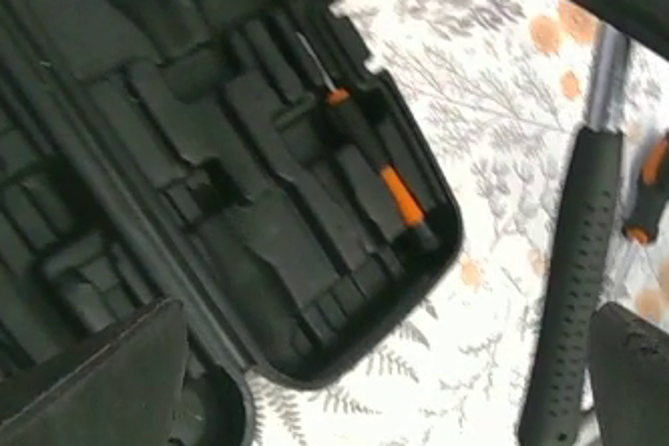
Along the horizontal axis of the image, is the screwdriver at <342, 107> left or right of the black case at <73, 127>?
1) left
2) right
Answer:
2) right
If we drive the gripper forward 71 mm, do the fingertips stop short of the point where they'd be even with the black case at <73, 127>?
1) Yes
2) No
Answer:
1) Yes
